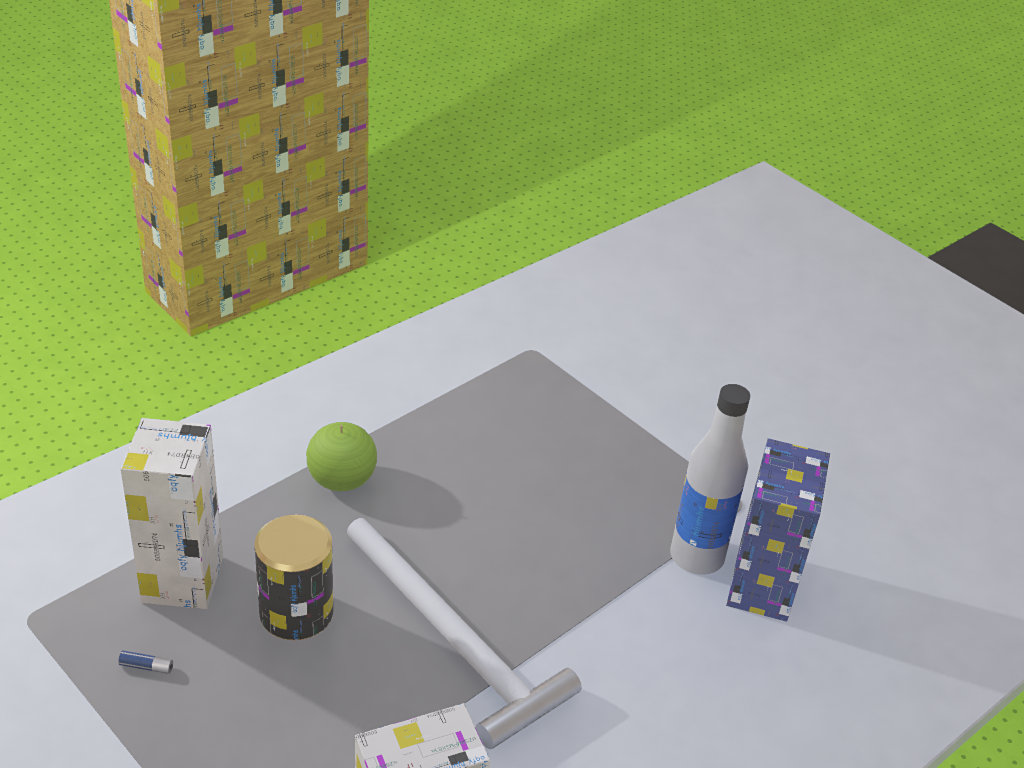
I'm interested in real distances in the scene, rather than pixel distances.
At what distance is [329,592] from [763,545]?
0.43m

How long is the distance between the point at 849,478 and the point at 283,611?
68.3 cm

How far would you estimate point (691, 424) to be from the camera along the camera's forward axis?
1668 mm

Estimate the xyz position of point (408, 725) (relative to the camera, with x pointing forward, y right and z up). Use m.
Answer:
(1.110, -0.083, -0.274)

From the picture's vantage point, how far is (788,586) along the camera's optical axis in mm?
1409

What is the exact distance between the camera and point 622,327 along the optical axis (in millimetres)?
1803

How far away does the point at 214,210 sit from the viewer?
109.92 inches

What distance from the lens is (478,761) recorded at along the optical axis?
108.9 cm

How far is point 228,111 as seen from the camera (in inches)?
105.54

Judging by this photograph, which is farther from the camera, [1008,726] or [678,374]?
[1008,726]

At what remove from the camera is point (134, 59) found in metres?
2.62

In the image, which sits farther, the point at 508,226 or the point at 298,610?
the point at 508,226

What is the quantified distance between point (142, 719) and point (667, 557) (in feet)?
1.86

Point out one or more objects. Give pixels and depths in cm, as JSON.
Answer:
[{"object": "battery", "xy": [145, 662], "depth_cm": 132.6}, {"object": "can", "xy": [294, 576], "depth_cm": 130.9}]

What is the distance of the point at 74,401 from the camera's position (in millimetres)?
2762

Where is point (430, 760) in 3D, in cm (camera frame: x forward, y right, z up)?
(108.7, -6.4, -29.6)

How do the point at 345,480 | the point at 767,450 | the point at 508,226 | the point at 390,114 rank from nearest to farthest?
the point at 767,450
the point at 345,480
the point at 508,226
the point at 390,114

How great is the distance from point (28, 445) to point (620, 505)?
5.009ft
